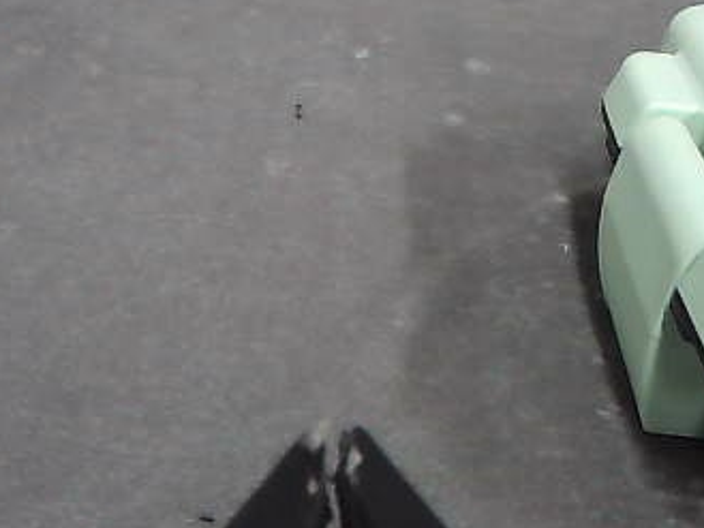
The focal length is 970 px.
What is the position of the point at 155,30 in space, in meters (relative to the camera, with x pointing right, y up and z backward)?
(-0.106, 0.126, -0.520)

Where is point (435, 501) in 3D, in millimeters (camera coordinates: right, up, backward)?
(23, -66, -275)

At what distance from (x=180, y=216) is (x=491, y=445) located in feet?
0.502

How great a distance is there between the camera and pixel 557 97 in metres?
0.508

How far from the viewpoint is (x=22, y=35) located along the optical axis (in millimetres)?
494

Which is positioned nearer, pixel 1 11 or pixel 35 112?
pixel 35 112

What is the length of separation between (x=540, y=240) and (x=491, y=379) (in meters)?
0.092

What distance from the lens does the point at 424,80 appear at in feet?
1.666

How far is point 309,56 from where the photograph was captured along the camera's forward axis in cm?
51.4

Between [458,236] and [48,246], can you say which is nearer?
[48,246]

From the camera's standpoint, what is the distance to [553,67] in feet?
1.775

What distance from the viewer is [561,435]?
0.988ft

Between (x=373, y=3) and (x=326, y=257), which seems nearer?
(x=326, y=257)

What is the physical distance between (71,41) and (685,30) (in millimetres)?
300

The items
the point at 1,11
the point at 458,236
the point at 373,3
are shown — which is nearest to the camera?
the point at 458,236

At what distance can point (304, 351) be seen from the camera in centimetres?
31.9

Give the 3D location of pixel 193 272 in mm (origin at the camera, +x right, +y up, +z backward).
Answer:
(-57, -3, -346)

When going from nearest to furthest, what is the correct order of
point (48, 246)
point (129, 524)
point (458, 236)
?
point (129, 524), point (48, 246), point (458, 236)

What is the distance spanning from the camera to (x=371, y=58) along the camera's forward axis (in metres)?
0.524

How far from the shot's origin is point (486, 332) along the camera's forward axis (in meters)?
0.338

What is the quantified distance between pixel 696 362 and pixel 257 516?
0.701ft

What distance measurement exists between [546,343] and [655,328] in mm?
57

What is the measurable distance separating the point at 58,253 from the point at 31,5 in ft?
0.789
